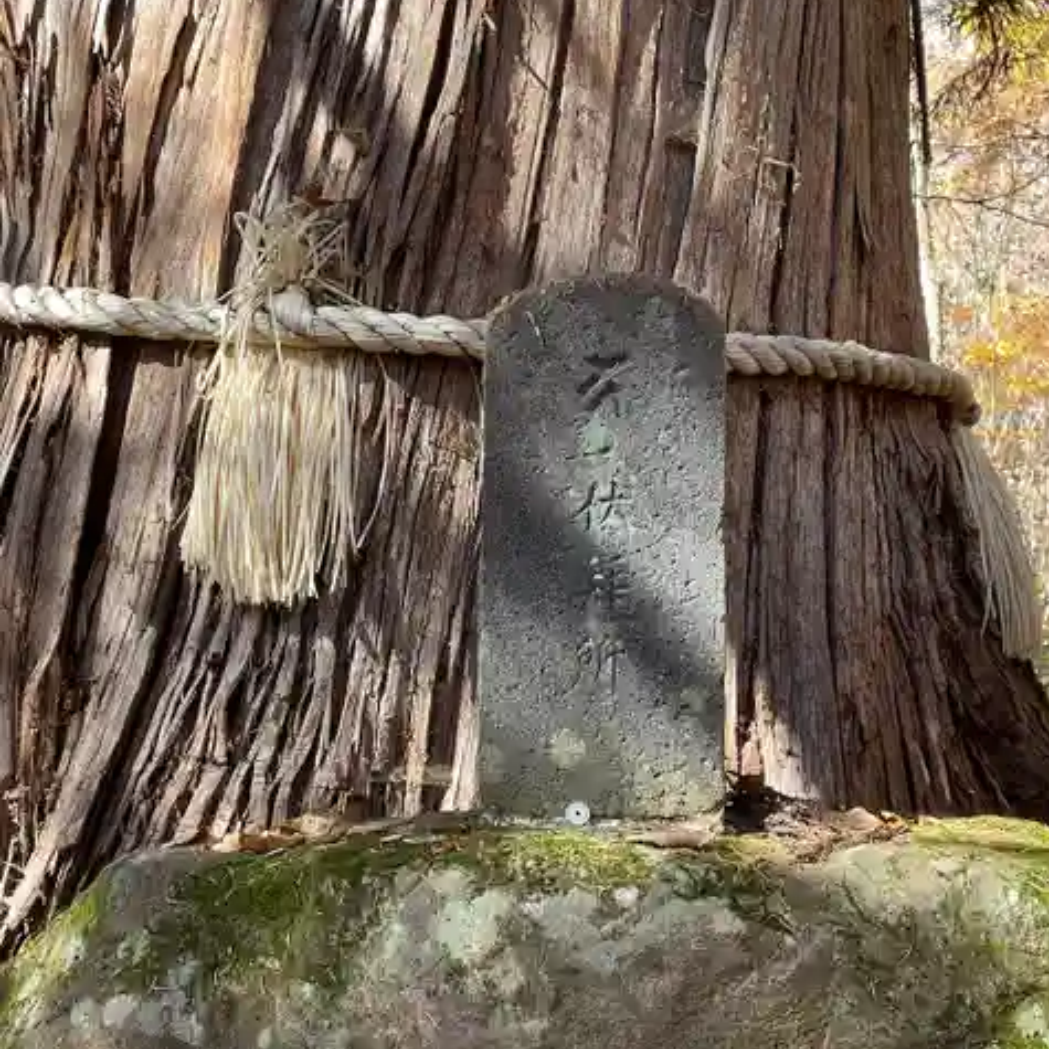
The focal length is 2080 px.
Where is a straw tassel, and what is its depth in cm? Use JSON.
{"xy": [274, 429], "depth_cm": 182.2}
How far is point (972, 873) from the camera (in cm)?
157.9
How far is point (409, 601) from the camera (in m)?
1.859
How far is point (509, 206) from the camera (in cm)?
193.8
